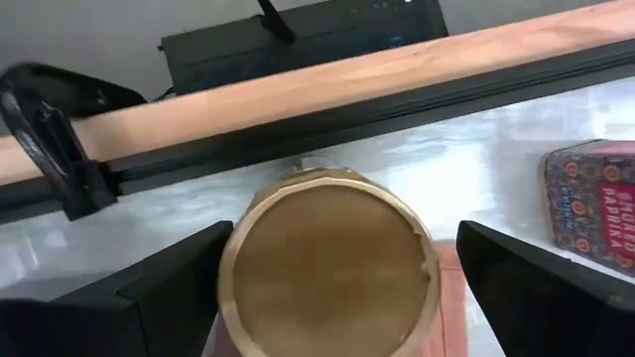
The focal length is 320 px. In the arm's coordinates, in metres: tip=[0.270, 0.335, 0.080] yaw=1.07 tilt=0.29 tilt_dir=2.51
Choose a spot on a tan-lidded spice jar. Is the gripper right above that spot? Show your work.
Tan-lidded spice jar: pixel (327, 262)
Where the gripper would land: (349, 237)
Offset right in the picture ≈ -0.009 m
Offset up in the picture ≈ 0.000 m
Picture right, in the arm's axes = (cos(yaw), sin(yaw)) = (cos(1.07), sin(1.07)) = (0.480, 0.877)
Picture up, in the arm's axes = (-sin(yaw), cos(yaw)) = (-0.877, 0.480)
Move = offset right × picture right + offset up × picture up = -0.009 × (0.480, 0.877) + 0.000 × (-0.877, 0.480) = (-0.004, -0.008) m
Target = tip + move = (0.270, 0.335) + (-0.004, -0.008) = (0.266, 0.327) m
Distance to move = √((-0.004)² + (-0.008)²) = 0.009 m
Lined up (within 0.02 m)? 0.009 < 0.02, so yes
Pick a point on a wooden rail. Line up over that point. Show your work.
Wooden rail: pixel (299, 90)
Where the gripper would land: (349, 237)
Offset right in the picture ≈ -0.019 m
Offset up in the picture ≈ 0.065 m
Picture right, in the arm's axes = (cos(yaw), sin(yaw)) = (cos(1.07), sin(1.07)) = (0.480, 0.877)
Picture up, in the arm's axes = (-sin(yaw), cos(yaw)) = (-0.877, 0.480)
Move = offset right × picture right + offset up × picture up = -0.019 × (0.480, 0.877) + 0.065 × (-0.877, 0.480) = (-0.066, 0.015) m
Target = tip + move = (0.270, 0.335) + (-0.066, 0.015) = (0.204, 0.350) m
Distance to move = √((-0.066)² + 0.015²) = 0.068 m
Lined up before the move (within 0.02 m)? 0.068 ≥ 0.02, so no
